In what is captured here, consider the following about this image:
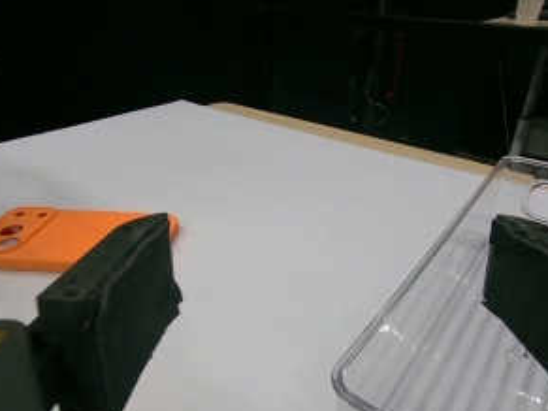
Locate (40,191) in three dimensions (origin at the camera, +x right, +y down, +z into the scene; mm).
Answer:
(-237, -14, 428)

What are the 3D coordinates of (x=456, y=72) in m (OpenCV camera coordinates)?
(0.742, -0.539, 1.624)

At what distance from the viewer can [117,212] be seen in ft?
1.196

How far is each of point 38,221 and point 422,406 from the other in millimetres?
321

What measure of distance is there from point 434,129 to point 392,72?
437 millimetres

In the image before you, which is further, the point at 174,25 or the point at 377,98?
the point at 377,98

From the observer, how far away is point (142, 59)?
1259 mm

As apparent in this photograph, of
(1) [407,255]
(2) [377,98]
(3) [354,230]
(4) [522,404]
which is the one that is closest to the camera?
(4) [522,404]

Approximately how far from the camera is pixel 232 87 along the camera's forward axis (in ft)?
5.411

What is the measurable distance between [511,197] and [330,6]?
4.717 ft

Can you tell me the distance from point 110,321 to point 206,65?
1.570 metres

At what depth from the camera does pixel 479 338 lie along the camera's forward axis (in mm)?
238

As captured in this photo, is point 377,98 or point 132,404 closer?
point 132,404

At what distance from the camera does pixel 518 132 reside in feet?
4.943

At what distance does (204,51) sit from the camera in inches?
58.81

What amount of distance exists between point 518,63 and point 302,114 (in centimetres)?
89.2

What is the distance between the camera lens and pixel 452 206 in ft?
1.261

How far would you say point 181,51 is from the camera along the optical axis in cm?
139.5

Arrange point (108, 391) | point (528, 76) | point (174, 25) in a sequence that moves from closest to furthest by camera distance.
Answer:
1. point (108, 391)
2. point (174, 25)
3. point (528, 76)

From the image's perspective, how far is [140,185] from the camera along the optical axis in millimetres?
438

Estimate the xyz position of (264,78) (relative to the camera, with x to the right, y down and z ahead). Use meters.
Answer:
(-0.036, -0.527, 1.707)

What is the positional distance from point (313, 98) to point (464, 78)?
0.605m

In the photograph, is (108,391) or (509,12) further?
(509,12)
